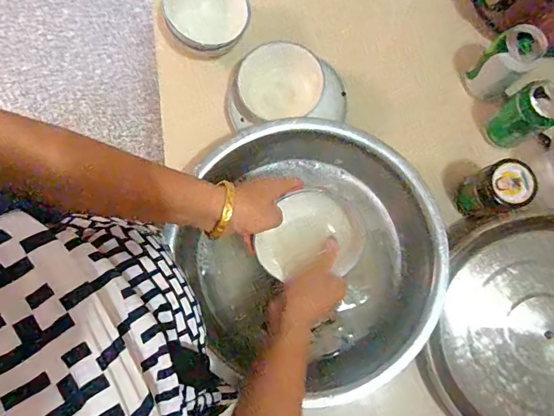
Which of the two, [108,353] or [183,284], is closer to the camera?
[108,353]

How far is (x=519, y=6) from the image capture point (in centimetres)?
59.6

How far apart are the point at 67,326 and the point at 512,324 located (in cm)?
59.1

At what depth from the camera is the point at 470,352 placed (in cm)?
62.1

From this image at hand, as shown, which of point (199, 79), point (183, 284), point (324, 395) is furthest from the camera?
point (199, 79)

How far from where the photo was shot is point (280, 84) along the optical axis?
642mm

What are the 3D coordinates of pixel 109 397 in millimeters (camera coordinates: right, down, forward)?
(-86, 97, 218)

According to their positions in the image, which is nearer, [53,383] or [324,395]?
[53,383]

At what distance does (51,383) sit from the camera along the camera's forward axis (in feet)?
0.653

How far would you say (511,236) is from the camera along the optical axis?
0.618 meters

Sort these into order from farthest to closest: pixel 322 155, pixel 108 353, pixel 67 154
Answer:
pixel 322 155 > pixel 67 154 > pixel 108 353

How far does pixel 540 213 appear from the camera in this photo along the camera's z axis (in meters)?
0.576

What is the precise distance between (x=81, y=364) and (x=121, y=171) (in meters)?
0.170

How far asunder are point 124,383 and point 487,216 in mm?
526

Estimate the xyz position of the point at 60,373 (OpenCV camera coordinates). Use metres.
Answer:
(-0.104, 0.079, 0.204)

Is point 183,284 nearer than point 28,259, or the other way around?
point 28,259

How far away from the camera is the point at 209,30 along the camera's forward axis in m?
0.650

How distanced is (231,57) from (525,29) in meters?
0.419

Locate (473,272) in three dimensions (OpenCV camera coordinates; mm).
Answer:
(288, 94, 638)

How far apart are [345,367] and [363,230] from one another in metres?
0.190

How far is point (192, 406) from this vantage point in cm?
40.9

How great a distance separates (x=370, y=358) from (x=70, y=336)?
1.348ft

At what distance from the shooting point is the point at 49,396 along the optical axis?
0.197m
